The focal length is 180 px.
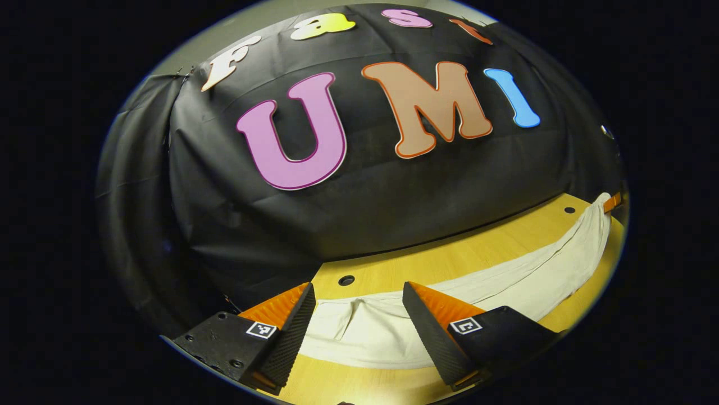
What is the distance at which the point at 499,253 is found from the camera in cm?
34.2

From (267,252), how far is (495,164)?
779mm

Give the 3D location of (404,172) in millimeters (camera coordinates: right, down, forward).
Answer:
(111, -93, 426)

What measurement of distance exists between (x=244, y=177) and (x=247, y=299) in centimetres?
54.6

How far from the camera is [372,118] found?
371mm

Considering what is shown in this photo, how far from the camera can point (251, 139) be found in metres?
0.409

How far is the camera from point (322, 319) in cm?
31.2

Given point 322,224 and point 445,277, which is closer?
point 445,277

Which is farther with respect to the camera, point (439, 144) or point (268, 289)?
point (268, 289)

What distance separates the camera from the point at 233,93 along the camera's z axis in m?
0.340

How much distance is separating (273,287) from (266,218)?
1.003ft

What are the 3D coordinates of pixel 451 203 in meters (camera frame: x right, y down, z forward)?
(0.256, -0.005, 0.452)

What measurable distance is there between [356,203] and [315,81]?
378 millimetres

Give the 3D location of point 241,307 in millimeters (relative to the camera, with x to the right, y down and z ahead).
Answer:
(-514, 506, 541)

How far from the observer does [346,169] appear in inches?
16.86

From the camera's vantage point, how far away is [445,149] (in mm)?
402

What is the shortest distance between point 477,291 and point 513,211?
1.282 feet

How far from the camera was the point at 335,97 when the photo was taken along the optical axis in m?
0.350

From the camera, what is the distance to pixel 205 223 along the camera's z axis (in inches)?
17.90

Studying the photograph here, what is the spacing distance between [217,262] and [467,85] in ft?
3.453

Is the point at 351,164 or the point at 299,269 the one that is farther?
the point at 299,269
